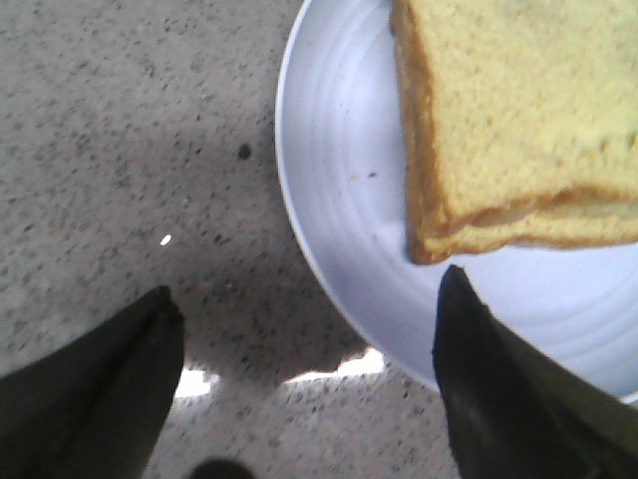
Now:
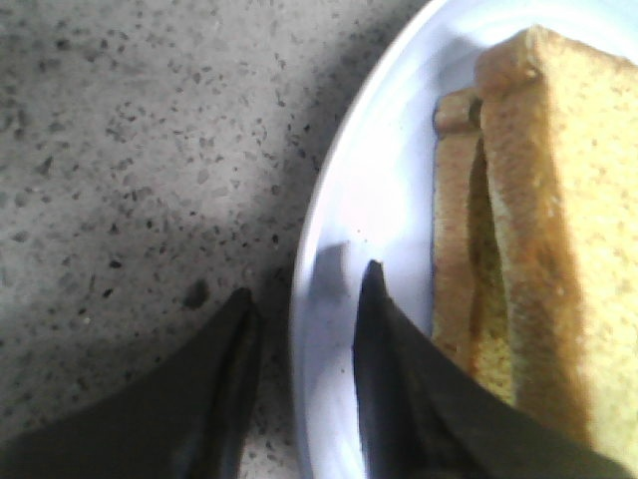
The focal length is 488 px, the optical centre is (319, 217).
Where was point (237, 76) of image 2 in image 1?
[256, 28]
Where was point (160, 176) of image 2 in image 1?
[218, 87]
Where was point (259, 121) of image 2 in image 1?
[272, 51]
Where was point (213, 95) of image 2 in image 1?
[243, 41]
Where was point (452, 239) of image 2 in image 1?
[404, 96]
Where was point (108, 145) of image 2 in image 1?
[190, 74]
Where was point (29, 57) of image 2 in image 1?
[150, 37]
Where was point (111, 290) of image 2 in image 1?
[198, 149]
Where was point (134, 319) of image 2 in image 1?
[211, 165]
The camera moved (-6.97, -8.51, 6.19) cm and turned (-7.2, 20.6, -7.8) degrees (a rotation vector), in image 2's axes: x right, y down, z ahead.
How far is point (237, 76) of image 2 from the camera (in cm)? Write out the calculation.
Match in image 1: (256, 28)
Lens distortion: small
With the camera's turn undone = (256, 28) rotated by (7.2, -20.6, 7.8) degrees = (87, -96)
Disparity in y = -96 - 76 = -172 px
Pixels from centre = -96 - 217 = -313 px
Depth = (focal length * move down - pixels from centre * move ahead) / disparity = (488 * (-8.51) - (-313) * 6.19) / (-172) = (-4152.88 - (-1937.47)) / (-172) = -2215.41 / (-172) = 12.9 cm
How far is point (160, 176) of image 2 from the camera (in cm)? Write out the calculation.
Match in image 1: (218, 87)
Lens distortion: small
With the camera's turn undone = (218, 87) rotated by (7.2, -20.6, 7.8) degrees = (29, -37)
Disparity in y = -37 - 176 = -213 px
Pixels from centre = -37 - 217 = -254 px
Depth = (focal length * move down - pixels from centre * move ahead) / disparity = (488 * (-8.51) - (-254) * 6.19) / (-213) = (-4152.88 - (-1572.26)) / (-213) = -2580.62 / (-213) = 12.1 cm
